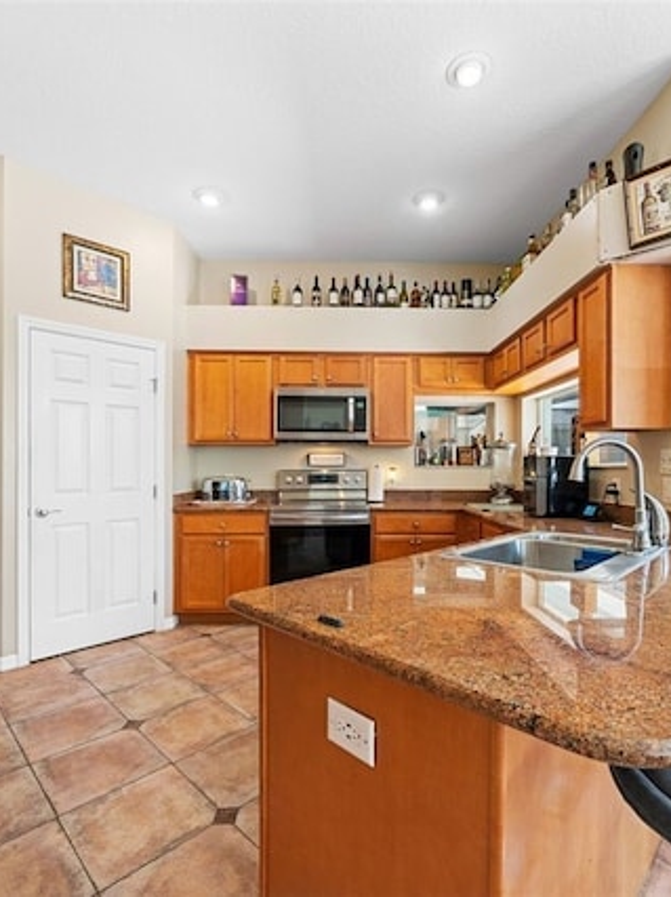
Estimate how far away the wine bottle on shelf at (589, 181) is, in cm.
247.6
